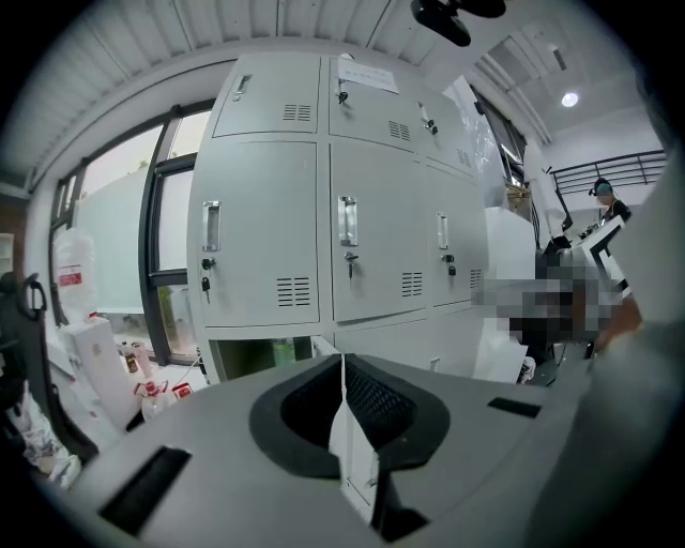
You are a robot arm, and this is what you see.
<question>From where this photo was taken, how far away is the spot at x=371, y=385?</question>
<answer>76 mm</answer>
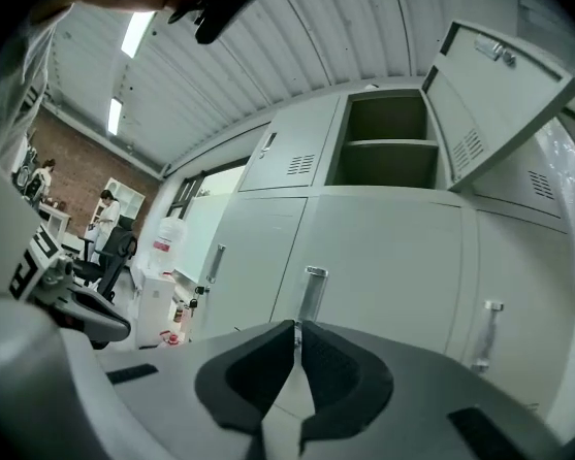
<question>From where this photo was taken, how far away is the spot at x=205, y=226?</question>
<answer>2112 mm</answer>
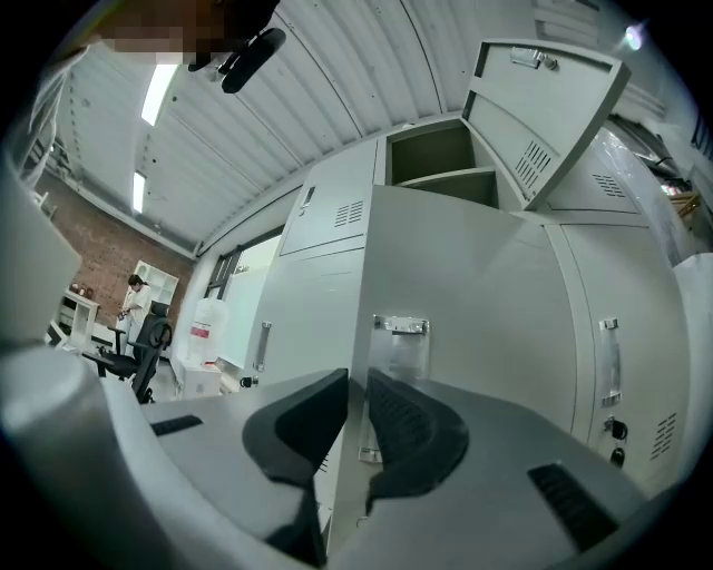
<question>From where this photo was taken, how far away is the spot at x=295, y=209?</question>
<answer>497 mm</answer>
